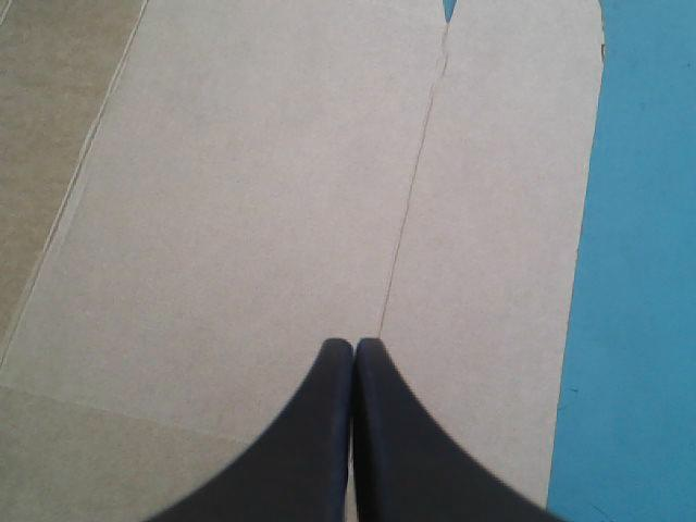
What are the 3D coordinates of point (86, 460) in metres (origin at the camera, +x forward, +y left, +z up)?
(0.276, 0.133, -0.115)

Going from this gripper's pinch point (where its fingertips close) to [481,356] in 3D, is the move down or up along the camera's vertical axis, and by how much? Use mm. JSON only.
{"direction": "down", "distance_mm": 33}

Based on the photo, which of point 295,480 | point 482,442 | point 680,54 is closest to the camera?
point 295,480

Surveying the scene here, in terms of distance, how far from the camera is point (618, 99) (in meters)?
0.335

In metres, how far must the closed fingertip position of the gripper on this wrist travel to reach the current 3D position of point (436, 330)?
0.182

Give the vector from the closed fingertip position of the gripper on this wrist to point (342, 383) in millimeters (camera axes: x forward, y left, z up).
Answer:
(-25, 2, 6)

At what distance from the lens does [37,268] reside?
0.302 m

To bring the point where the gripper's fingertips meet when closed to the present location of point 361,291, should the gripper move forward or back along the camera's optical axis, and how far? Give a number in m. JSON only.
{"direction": "forward", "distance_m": 0.179}

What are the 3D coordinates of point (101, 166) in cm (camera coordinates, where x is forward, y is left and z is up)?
(31.8, 14.4, 4.1)

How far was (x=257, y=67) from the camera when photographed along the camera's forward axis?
338mm

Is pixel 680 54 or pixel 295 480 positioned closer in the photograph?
pixel 295 480

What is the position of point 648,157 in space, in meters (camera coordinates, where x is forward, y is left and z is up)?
(0.325, -0.181, 0.047)

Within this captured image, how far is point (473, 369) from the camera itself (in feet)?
0.958

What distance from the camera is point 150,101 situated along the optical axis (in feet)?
1.084

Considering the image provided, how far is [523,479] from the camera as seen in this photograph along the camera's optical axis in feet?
0.912

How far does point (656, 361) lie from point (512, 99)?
17.1 cm

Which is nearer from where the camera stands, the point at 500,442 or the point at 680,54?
the point at 500,442

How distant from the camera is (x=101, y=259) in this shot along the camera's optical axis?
0.304 m

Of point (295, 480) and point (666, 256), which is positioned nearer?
point (295, 480)

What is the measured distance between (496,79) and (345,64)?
0.095m

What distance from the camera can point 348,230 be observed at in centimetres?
31.1

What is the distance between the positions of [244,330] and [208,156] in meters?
0.106

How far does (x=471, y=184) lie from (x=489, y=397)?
12.1cm

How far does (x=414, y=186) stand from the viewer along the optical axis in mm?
319

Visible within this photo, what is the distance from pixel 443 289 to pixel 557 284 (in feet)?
0.211

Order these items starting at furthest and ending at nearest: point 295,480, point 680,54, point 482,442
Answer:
point 680,54 > point 482,442 > point 295,480

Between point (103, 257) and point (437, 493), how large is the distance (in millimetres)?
281
